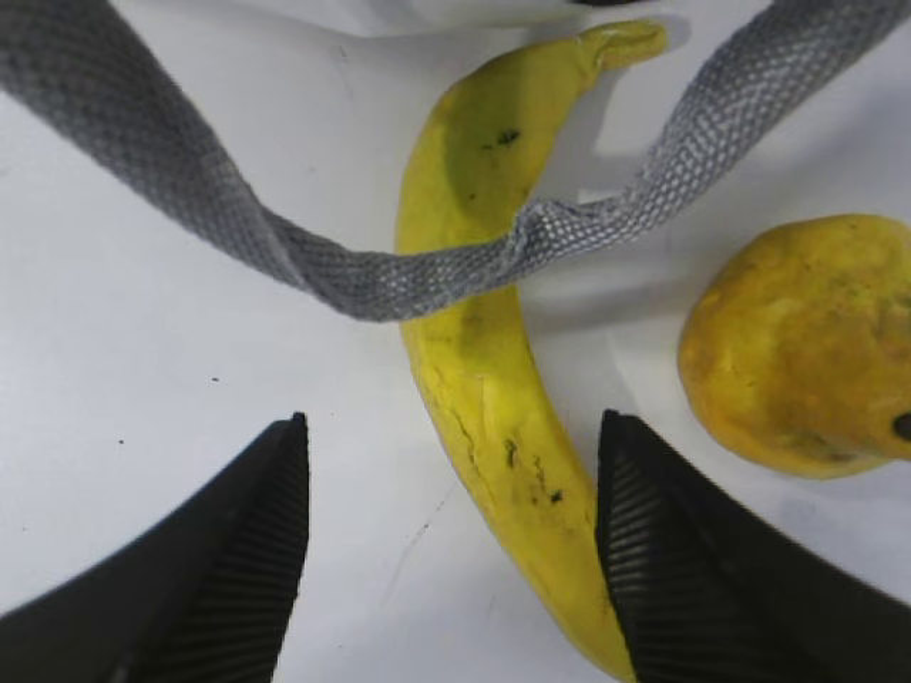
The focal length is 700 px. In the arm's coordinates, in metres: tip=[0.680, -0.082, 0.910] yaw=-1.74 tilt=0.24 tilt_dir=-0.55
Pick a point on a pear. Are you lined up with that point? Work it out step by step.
Pear: pixel (797, 342)
Where the gripper would land: (426, 368)
Error right in the image ≈ 0.084 m
Error up in the image ≈ 0.010 m
Image right, in the arm's axes = (cos(yaw), sin(yaw)) = (cos(-1.74), sin(-1.74)) = (-0.168, -0.986)
Image up, in the arm's axes = (-sin(yaw), cos(yaw)) = (0.986, -0.168)
Move = error right × image right + error up × image up = 0.084 × (-0.168, -0.986) + 0.010 × (0.986, -0.168) = (-0.004, -0.085) m
New position = tip + move = (0.680, -0.082) + (-0.004, -0.085) = (0.676, -0.167) m
Length of the move = √((-0.004)² + (-0.085)²) = 0.085 m
Lined up (within 0.02 m)? 0.085 ≥ 0.02, so no
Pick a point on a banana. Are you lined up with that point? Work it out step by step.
Banana: pixel (483, 342)
Where the gripper would land: (426, 368)
Error right in the image ≈ 0.015 m
Error up in the image ≈ 0.008 m
Image right, in the arm's axes = (cos(yaw), sin(yaw)) = (cos(-1.74), sin(-1.74)) = (-0.168, -0.986)
Image up, in the arm's axes = (-sin(yaw), cos(yaw)) = (0.986, -0.168)
Move = error right × image right + error up × image up = 0.015 × (-0.168, -0.986) + 0.008 × (0.986, -0.168) = (0.005, -0.016) m
New position = tip + move = (0.680, -0.082) + (0.005, -0.016) = (0.685, -0.098) m
Length of the move = √(0.005² + (-0.016)²) = 0.017 m
Lined up (within 0.02 m)? 0.017 < 0.02, so yes
